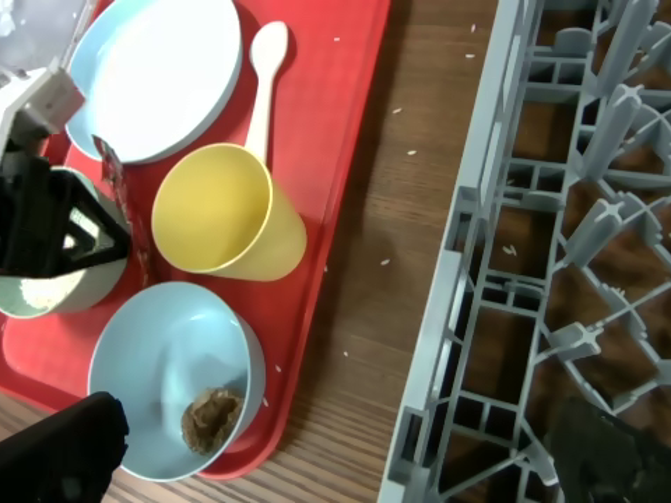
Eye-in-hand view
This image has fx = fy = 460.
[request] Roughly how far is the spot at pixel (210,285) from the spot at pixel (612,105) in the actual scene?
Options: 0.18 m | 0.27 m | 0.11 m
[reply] 0.27 m
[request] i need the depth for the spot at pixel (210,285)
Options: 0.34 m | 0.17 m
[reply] 0.34 m
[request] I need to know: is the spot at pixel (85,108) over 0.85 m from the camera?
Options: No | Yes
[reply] No
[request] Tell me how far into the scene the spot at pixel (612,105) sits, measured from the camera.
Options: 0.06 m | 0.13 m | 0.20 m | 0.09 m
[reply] 0.20 m
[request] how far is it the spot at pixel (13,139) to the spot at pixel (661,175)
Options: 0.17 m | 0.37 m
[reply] 0.37 m
